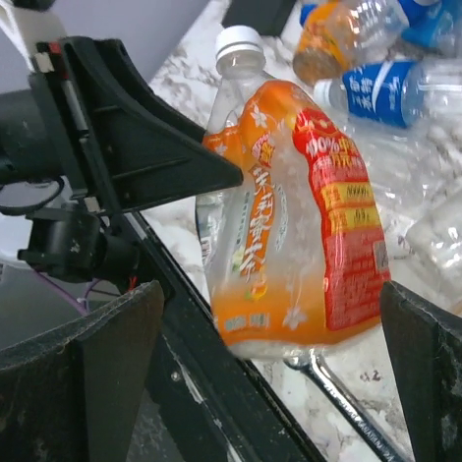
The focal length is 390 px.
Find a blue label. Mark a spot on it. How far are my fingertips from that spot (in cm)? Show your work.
Where the fingertips would meet: at (269, 289), depth ≈ 14.9 cm
Blue label: at (374, 84), depth ≈ 38.1 cm
Ahead = object depth - fingertip depth = 38.1 - 14.9 = 23.2 cm
Right of the fingertips ≈ 9.5 cm
Down from the fingertips ≈ -17.3 cm
Distance = √(ahead² + right² + down²) = √(23.2² + 9.5² + (-17.3)²) = 30.5 cm
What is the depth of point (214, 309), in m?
0.218
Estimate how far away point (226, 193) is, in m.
0.244
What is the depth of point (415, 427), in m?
0.109
